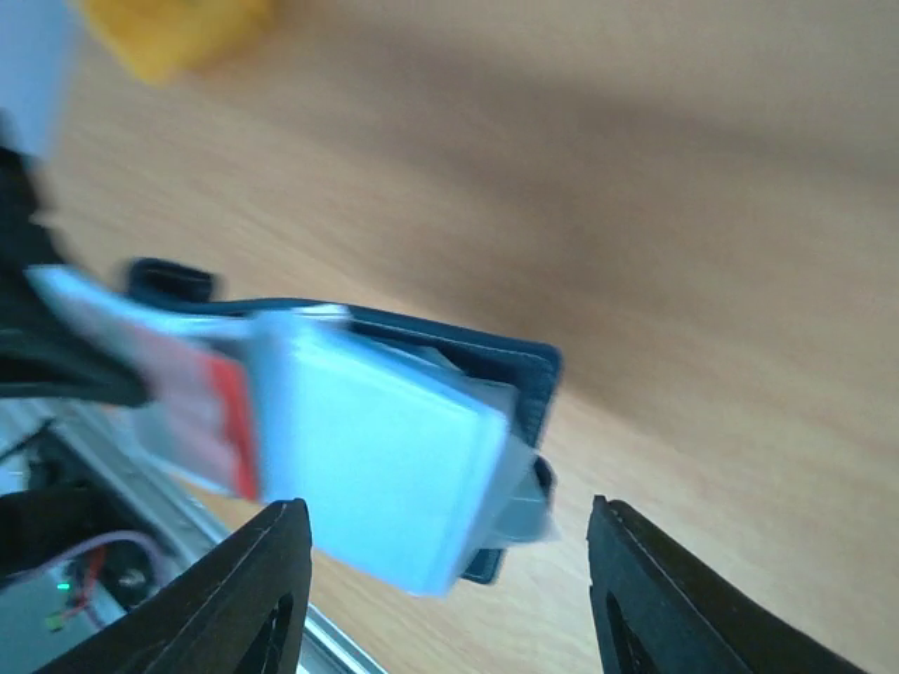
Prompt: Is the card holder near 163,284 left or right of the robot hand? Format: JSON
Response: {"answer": "left"}

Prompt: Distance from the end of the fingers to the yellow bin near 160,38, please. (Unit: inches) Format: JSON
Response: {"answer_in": 17.1}

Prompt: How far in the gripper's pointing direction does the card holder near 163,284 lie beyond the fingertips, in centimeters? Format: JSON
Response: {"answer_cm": 7.4}

